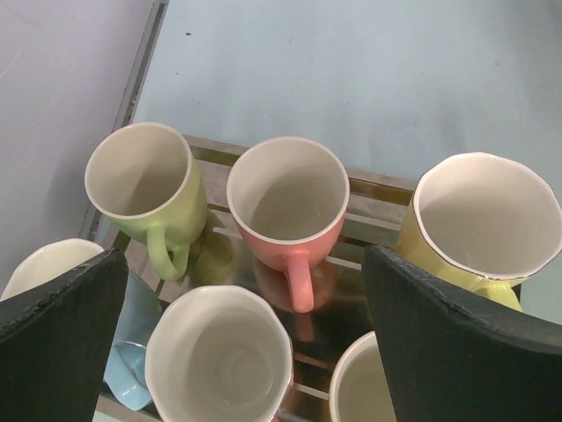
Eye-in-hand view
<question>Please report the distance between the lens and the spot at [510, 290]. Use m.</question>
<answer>0.247 m</answer>
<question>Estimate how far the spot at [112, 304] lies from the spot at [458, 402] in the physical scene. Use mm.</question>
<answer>100 mm</answer>
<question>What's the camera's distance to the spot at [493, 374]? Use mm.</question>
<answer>75 mm</answer>
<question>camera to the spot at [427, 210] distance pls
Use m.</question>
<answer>0.309 m</answer>
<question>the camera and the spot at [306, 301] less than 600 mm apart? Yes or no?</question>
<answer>yes</answer>
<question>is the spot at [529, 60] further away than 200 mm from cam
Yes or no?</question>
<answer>yes</answer>
